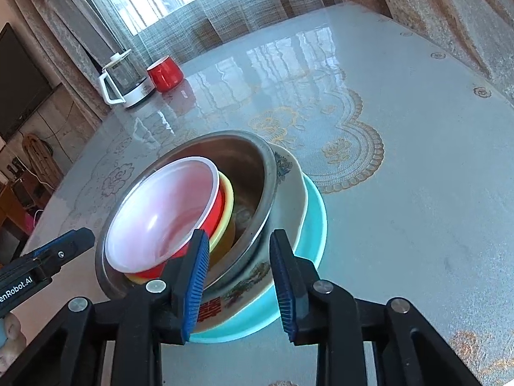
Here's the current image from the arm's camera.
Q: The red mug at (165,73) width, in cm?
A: 8.6
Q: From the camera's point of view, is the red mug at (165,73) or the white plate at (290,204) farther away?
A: red mug
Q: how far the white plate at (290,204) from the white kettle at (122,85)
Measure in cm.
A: 77.5
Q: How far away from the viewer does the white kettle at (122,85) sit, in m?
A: 0.763
